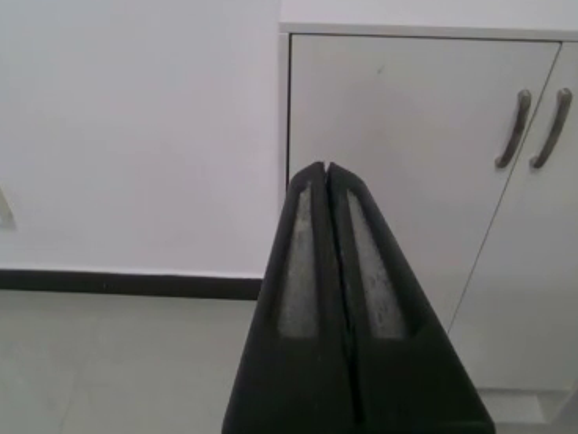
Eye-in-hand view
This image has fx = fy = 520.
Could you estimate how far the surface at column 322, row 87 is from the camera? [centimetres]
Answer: The surface at column 322, row 87 sits about 56.0 cm away.
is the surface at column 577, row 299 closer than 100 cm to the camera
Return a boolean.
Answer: true
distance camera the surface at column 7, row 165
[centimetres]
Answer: About 105.7 cm.
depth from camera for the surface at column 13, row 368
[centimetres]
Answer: Looks like 119.2 cm.
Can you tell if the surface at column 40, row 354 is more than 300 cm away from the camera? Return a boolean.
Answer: false
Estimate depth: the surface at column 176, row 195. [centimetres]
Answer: Looks like 110.6 cm.
